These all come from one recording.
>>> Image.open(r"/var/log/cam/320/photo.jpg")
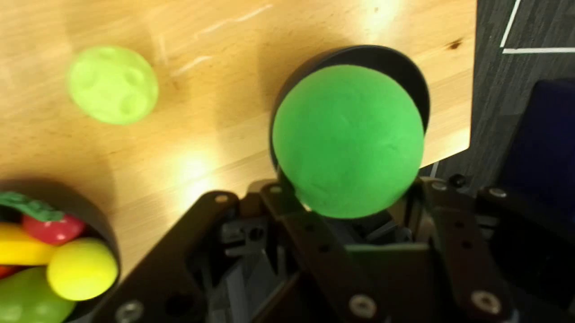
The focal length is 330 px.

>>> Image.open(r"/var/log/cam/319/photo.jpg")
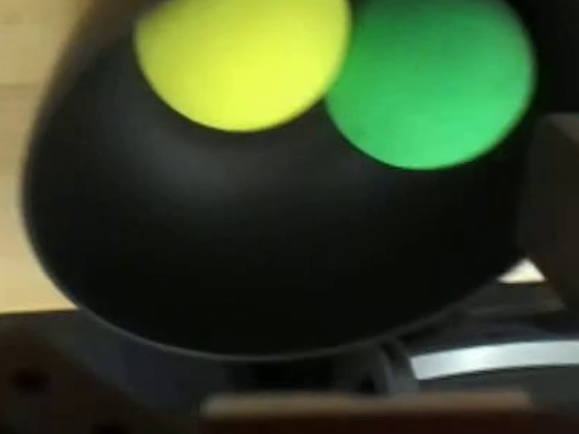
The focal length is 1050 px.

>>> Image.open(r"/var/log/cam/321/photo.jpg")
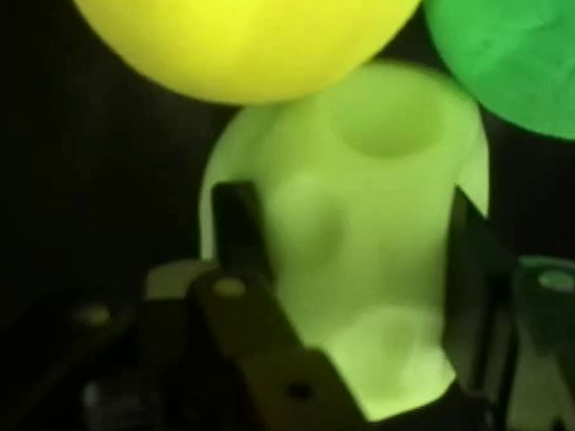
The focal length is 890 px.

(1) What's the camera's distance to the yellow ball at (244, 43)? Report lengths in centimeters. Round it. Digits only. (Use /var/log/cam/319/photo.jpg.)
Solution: 28
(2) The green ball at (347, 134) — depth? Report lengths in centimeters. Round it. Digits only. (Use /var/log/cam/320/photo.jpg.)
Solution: 12
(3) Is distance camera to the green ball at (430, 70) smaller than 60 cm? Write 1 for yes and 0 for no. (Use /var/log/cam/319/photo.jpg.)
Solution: 1
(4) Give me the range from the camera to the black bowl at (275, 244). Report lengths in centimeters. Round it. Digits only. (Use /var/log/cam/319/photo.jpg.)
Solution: 38
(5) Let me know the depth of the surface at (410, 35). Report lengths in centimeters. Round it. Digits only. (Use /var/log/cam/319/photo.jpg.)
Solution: 31
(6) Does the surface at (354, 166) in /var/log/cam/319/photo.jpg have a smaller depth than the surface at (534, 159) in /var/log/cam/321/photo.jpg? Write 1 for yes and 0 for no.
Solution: 0
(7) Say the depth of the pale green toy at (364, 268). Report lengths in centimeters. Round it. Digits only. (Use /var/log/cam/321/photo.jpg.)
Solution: 15
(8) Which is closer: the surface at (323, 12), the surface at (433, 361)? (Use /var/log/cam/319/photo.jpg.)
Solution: surface at (323, 12)
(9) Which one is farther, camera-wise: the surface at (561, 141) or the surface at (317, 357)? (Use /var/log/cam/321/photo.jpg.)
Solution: surface at (561, 141)
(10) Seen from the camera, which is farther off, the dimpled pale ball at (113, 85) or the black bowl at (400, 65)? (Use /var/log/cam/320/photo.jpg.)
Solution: black bowl
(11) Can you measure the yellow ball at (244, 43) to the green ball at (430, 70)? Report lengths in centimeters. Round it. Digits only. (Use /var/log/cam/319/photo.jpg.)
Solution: 6
